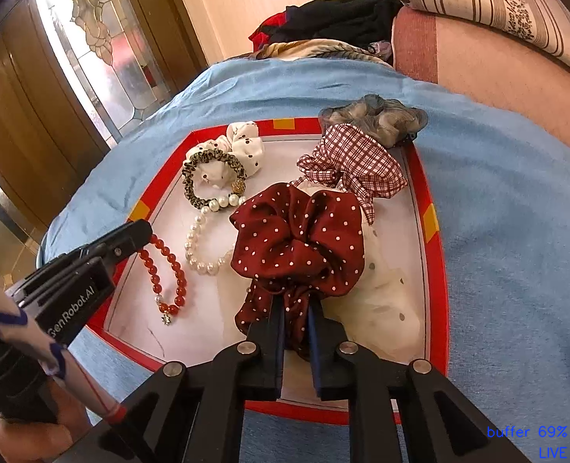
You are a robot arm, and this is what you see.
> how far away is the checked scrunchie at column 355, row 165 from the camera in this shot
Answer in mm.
roughly 153 millimeters
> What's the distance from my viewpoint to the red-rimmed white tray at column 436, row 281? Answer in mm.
roughly 125 millimeters
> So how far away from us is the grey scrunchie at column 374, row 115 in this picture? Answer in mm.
roughly 165 millimeters
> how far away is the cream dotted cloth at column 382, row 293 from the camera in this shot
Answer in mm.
roughly 110 millimeters
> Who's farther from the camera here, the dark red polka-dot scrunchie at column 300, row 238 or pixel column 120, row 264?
pixel column 120, row 264
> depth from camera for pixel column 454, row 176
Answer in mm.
roughly 189 millimeters
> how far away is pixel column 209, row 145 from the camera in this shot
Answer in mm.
roughly 235 millimeters
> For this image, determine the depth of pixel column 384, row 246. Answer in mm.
roughly 165 millimeters
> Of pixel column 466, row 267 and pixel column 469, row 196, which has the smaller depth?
pixel column 466, row 267
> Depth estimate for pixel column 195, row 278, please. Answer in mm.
roughly 177 millimeters
